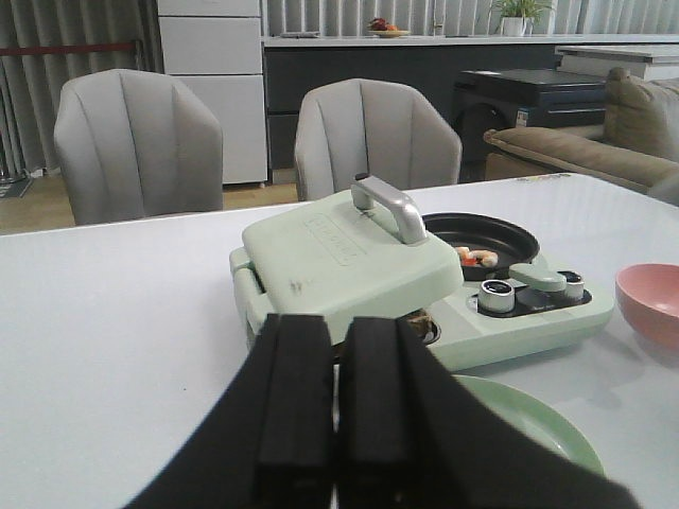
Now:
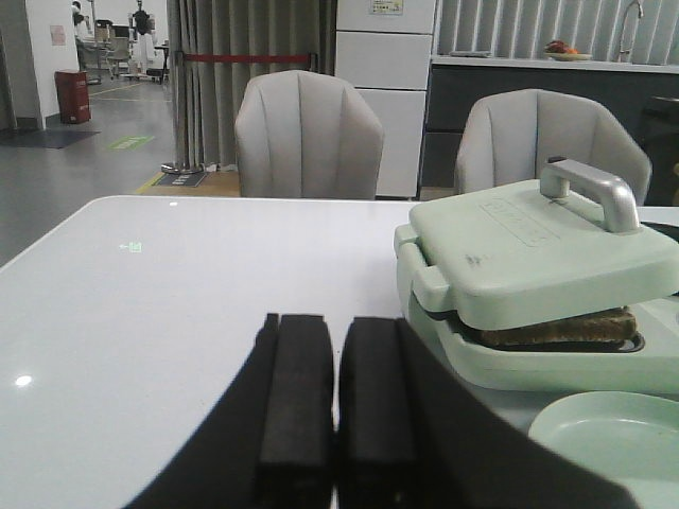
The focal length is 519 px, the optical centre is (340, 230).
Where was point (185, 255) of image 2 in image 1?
[8, 308]
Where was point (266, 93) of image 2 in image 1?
[86, 97]
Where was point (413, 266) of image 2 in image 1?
[246, 295]
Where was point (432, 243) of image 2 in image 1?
[262, 269]
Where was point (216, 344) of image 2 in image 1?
[55, 407]
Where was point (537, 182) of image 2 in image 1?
[351, 194]
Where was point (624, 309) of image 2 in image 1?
[421, 310]
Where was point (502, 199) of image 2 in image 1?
[322, 215]
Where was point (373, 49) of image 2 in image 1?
[202, 34]
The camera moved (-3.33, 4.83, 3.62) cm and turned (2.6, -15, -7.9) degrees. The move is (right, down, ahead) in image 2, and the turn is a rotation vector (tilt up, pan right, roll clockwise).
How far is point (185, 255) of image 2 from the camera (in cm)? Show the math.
In image 1: (8, 308)
Lens distortion: small
Without the rotation = (8, 308) rotated by (-2.6, 15, 7.9) degrees = (166, 289)
Disparity in y = 289 - 255 = 34 px
Pixels from centre = 289 - 230 = 59 px
Depth = (focal length * move down - pixels from centre * move ahead) / disparity = (519 * 4.83 - 59 * 3.62) / 34 = (2506.77 - 213.58) / 34 = 2293.19 / 34 = 67.4 cm
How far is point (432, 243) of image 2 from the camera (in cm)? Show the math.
In image 1: (262, 269)
Lens distortion: small
Without the rotation = (262, 269) rotated by (-2.6, 15, 7.9) degrees = (392, 291)
Disparity in y = 291 - 243 = 48 px
Pixels from centre = 291 - 230 = 61 px
Depth = (focal length * move down - pixels from centre * move ahead) / disparity = (519 * 4.83 - 61 * 3.62) / 48 = (2506.77 - 220.82) / 48 = 2285.95 / 48 = 47.6 cm
